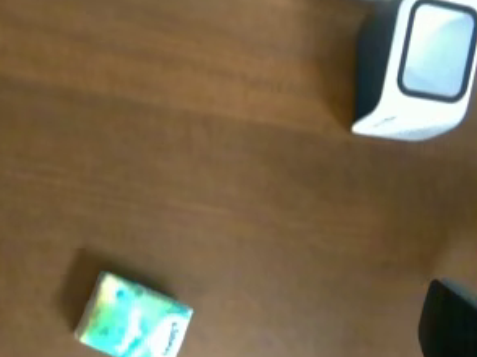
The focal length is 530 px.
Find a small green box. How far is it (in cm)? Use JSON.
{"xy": [133, 326], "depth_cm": 38.8}
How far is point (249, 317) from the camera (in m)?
0.446
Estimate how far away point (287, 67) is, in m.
0.502
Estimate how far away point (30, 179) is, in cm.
42.0
